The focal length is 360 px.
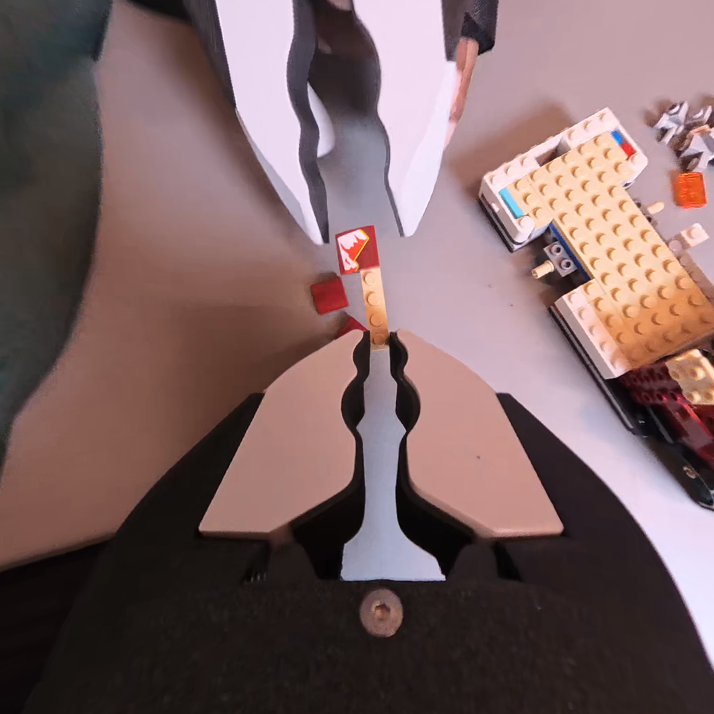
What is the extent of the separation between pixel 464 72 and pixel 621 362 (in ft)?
0.436

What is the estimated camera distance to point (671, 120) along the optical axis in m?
0.166

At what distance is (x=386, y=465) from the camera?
17.6 centimetres

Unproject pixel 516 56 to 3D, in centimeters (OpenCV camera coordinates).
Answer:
(8.8, -16.3, 19.1)

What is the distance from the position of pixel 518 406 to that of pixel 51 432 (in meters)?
0.249

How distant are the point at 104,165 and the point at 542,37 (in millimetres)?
264

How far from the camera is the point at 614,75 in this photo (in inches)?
7.03

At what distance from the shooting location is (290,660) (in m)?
0.046

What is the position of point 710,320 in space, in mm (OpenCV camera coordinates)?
(144, -15, 136)

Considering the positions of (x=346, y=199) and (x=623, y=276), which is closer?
(x=623, y=276)

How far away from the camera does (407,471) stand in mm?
74

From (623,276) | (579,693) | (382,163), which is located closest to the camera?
(579,693)

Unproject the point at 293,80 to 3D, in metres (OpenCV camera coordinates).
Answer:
(-0.022, -0.098, 0.131)

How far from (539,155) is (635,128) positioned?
5.6 centimetres

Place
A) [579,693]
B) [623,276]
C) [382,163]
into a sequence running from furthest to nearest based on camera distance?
[382,163], [623,276], [579,693]

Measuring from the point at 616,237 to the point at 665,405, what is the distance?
7.3 cm

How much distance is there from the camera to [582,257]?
0.497ft

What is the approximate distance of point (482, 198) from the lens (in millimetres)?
179

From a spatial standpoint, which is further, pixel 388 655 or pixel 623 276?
pixel 623 276

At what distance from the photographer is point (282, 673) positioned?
0.045m

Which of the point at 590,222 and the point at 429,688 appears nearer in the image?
the point at 429,688

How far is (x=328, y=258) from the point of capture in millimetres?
198

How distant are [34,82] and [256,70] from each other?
0.143m
